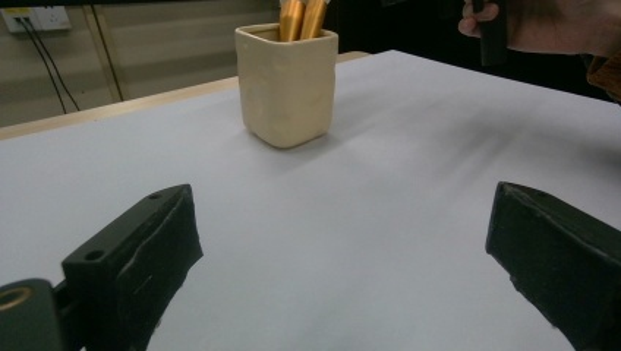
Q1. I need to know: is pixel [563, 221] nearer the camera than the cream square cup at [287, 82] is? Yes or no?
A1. Yes.

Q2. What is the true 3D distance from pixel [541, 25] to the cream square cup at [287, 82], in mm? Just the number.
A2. 267

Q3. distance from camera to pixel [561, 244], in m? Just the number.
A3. 0.068

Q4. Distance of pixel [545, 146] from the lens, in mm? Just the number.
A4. 365

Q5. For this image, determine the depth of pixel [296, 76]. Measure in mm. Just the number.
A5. 288

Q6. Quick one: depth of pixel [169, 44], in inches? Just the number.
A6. 54.7

